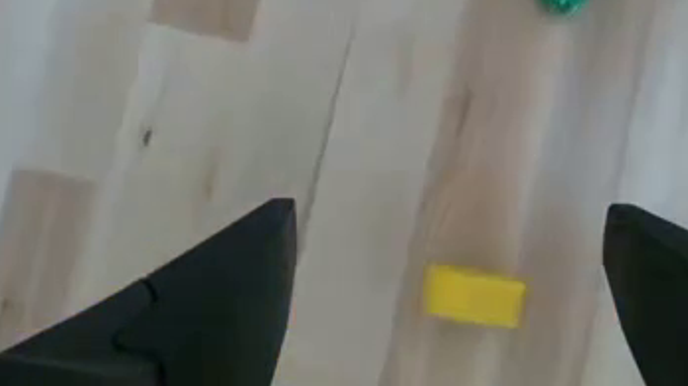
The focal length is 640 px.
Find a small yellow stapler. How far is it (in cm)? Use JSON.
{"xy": [471, 293], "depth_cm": 24.5}
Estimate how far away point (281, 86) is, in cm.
27.5
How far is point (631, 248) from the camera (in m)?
0.10
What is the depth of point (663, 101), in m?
0.26
